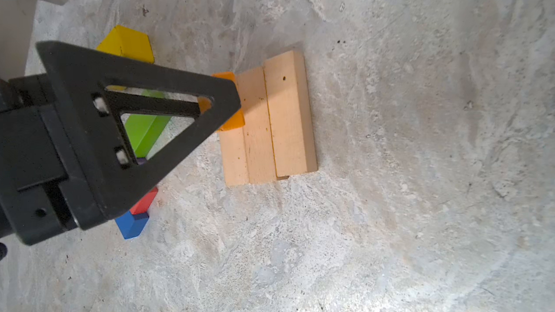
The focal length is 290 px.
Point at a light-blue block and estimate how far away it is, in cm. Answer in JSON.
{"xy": [131, 224], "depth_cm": 29.0}
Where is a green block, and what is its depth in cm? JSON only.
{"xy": [143, 127], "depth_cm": 27.1}
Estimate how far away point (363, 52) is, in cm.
18.1
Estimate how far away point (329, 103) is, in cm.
19.5
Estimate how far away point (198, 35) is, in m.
0.251
